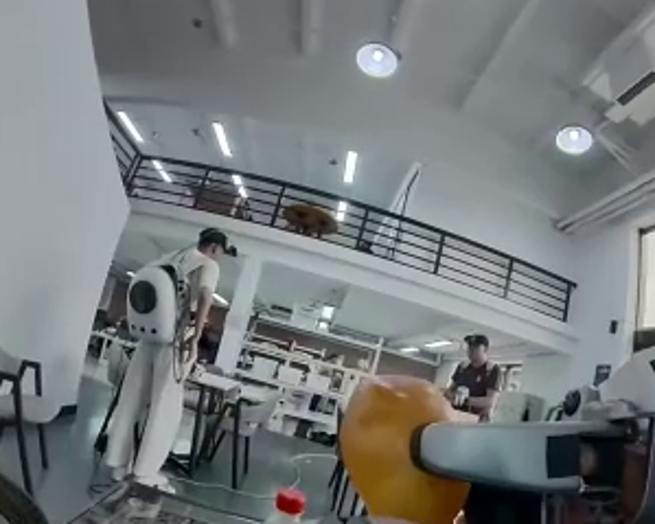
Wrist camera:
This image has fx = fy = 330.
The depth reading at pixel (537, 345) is 4.6 m.
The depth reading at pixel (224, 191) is 5.2 m.
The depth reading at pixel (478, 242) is 5.1 m.
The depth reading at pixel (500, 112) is 5.2 m.
